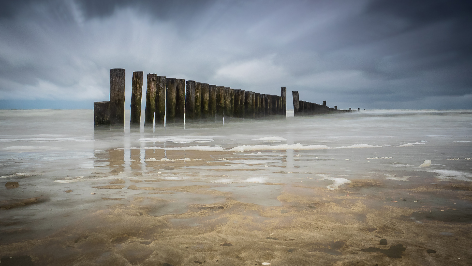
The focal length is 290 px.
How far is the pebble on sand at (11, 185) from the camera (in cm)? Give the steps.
Opposite edges: (4, 185), (19, 184)
Physical span: about 9.2 cm
Span in pixels = sqrt((19 - 4)^2 + (185 - 184)^2) = 15 px
Distance from the camera = focal length * physical span / span in pixels = 290 * 9.2 / 15 = 177.9 cm
